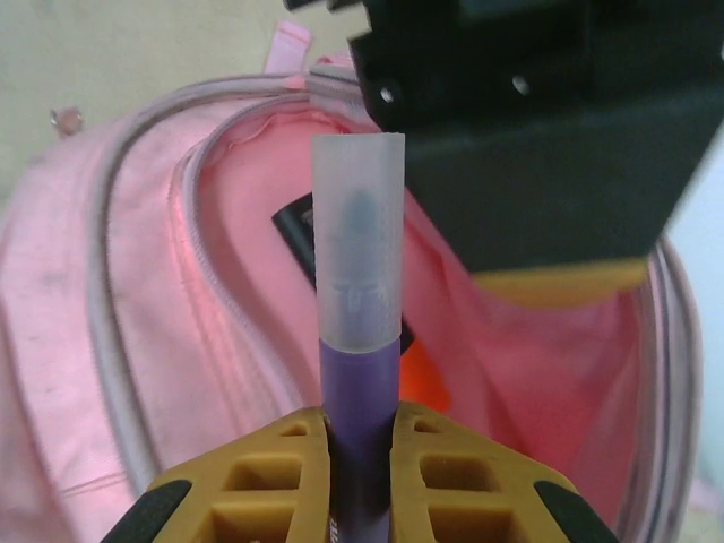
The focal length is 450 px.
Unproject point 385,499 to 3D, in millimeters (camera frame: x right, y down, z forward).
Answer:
(5, 43, 83)

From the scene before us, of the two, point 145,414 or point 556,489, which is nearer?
point 556,489

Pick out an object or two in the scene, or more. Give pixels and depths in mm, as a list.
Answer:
- purple marker [359,283]: 72 mm
- frosted cap [360,339]: 74 mm

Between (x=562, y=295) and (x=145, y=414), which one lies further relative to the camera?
(x=145, y=414)

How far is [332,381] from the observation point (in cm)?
7.8

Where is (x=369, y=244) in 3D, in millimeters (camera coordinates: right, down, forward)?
(2, -4, 70)

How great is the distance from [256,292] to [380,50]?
0.10 metres

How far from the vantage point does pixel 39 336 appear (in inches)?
5.57

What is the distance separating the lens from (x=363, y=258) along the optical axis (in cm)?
7.0

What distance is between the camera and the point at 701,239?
1.421ft

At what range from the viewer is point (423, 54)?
0.08 meters

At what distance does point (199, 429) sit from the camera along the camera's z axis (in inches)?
5.61

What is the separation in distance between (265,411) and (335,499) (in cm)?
7.1

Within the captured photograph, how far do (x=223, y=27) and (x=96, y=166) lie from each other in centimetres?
20.8

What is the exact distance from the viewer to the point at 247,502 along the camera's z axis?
60mm

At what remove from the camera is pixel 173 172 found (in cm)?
15.6

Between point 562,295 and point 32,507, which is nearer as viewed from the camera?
point 562,295

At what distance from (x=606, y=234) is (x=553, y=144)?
0.076ft
